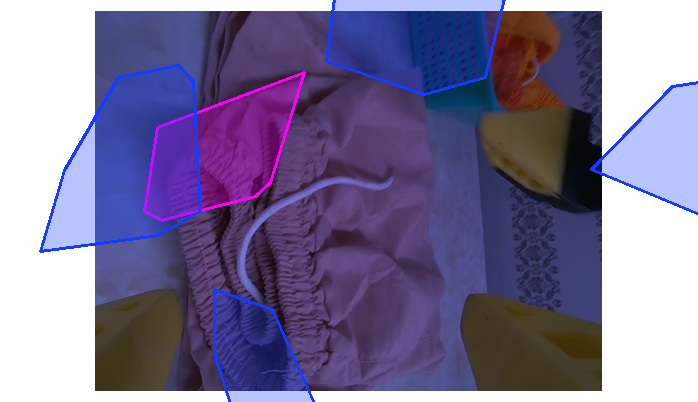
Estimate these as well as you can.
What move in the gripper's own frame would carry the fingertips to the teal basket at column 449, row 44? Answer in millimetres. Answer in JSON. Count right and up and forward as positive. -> {"right_mm": 161, "up_mm": 39, "forward_mm": 397}
